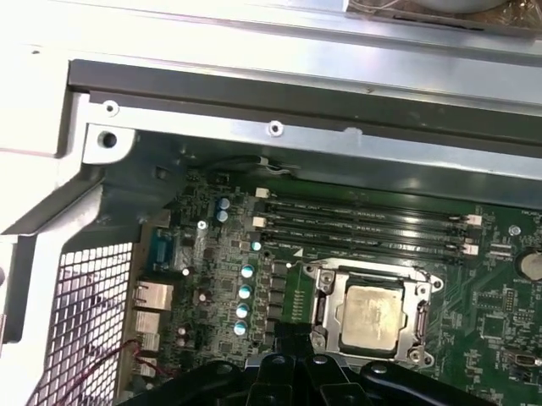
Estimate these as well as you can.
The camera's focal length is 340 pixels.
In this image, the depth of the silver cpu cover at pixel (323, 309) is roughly 0.24 m.
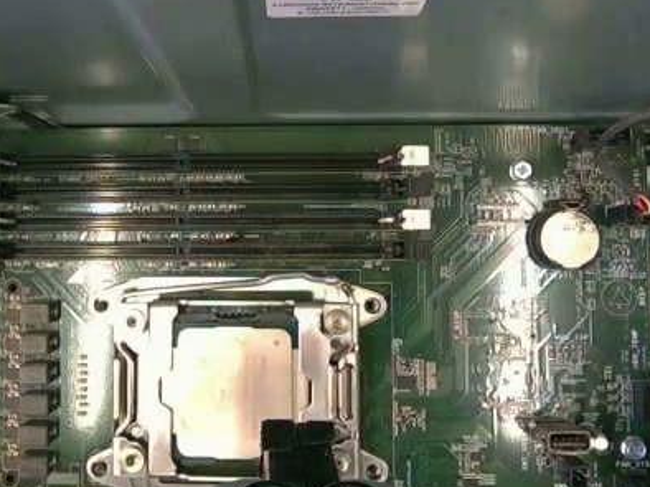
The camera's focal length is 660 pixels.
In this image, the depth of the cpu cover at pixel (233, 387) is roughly 0.22 m.
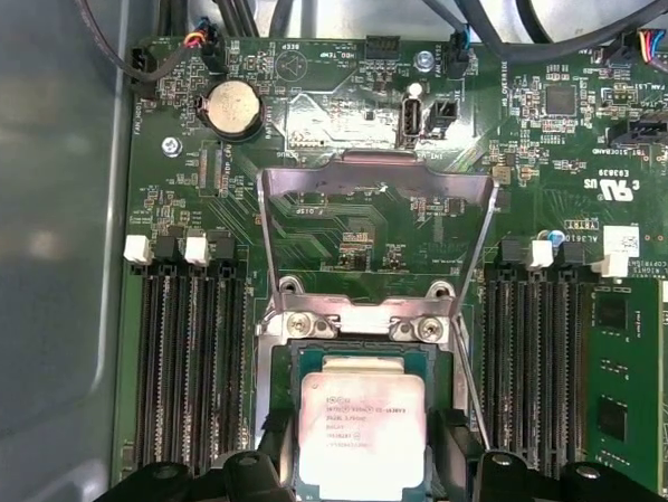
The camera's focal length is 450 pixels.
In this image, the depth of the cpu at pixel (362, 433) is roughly 0.15 m.
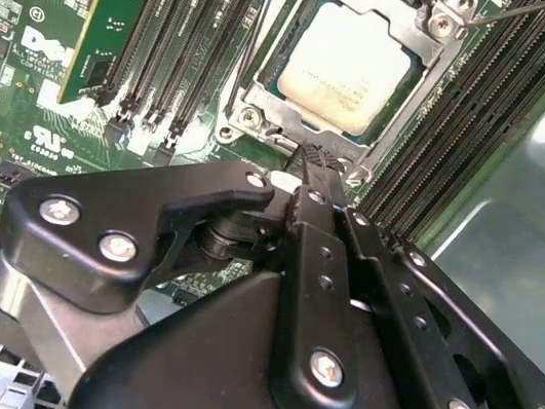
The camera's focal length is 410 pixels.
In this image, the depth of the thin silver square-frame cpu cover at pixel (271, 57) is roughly 0.16 m.
